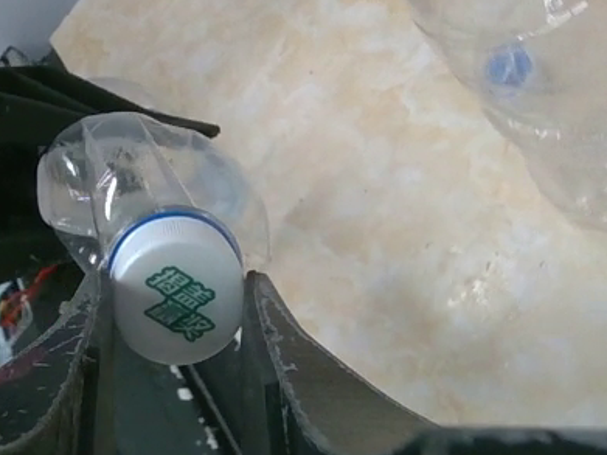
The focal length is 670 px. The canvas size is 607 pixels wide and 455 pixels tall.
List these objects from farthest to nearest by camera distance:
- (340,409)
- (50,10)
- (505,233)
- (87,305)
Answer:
(50,10)
(505,233)
(87,305)
(340,409)

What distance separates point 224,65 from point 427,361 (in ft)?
0.859

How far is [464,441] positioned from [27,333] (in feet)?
1.600

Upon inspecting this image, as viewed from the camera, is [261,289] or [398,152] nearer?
[261,289]

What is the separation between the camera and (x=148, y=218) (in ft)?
0.457

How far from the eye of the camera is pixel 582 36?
0.566 feet

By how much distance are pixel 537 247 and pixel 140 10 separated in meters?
0.413

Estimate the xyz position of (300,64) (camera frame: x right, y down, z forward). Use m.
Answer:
(-0.003, -0.104, 0.428)

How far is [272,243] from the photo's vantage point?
1.262 feet

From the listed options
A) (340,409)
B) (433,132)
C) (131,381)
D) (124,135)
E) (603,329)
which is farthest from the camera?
(131,381)

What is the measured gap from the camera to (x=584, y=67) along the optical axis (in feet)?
0.597

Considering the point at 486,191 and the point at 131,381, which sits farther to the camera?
the point at 131,381

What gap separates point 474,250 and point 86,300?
0.746ft

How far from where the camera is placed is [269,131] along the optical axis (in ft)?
1.378

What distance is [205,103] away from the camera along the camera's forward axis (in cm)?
46.8

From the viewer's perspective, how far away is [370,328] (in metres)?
0.331

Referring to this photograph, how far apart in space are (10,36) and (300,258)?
19.94 inches

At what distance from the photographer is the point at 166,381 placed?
0.385 metres

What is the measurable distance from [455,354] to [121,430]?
201mm

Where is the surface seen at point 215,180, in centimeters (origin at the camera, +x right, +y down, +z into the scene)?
(-2.5, -1.3, 18.6)

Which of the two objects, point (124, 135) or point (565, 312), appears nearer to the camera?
point (124, 135)

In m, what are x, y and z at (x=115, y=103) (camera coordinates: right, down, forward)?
(-0.072, -0.047, 0.247)

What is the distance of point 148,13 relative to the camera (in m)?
0.560
